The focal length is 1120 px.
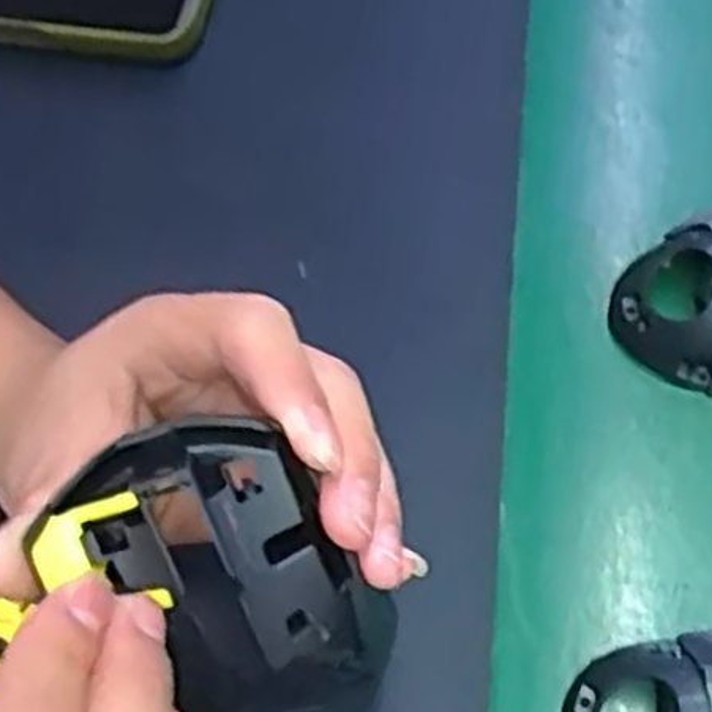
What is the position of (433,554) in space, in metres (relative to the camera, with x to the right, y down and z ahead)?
(0.026, 0.067, 0.372)

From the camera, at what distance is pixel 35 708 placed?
216mm

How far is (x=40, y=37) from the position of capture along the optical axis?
0.49m

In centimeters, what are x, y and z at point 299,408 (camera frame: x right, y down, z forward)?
(-1.2, 1.2, 25.5)

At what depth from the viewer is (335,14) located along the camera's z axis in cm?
45.2

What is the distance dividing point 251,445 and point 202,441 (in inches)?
0.41

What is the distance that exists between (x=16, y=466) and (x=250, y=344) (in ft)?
0.27

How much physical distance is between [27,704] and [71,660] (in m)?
0.01

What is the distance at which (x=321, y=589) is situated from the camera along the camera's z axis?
0.866ft

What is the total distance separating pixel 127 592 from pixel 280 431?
4.9 cm

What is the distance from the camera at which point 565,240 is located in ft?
2.83

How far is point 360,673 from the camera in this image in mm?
279

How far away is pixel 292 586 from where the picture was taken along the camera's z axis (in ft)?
0.85

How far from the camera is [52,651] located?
228 mm

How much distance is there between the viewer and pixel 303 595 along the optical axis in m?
0.26

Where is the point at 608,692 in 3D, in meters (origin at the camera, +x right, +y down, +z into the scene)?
(0.079, 0.106, 0.338)
